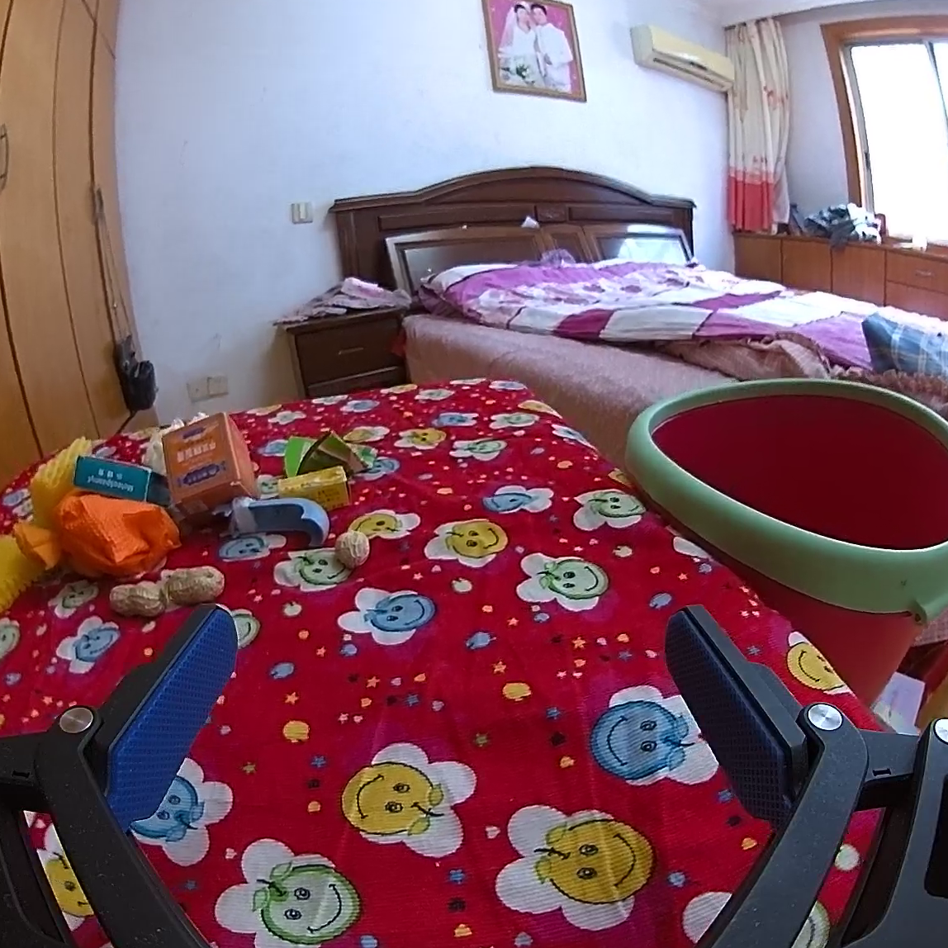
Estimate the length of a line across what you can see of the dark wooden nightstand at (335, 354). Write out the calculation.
Actual span ≈ 37.2 cm
Edges: (293, 361), (393, 346)
Span in pixels = √((393 - 293)² + (361 - 346)²) = 101 px
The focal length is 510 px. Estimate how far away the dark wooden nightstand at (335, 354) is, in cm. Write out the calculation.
Distance from the camera = focal length × actual span / span in pixels = 510 × 37.2 / 101 = 187.8 cm
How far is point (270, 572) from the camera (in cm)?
22.9
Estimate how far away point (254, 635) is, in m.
0.19
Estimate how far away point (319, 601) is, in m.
0.21
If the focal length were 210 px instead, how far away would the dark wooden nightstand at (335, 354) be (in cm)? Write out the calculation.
Distance from the camera = focal length × actual span / span in pixels = 210 × 37.2 / 101 = 77.3 cm
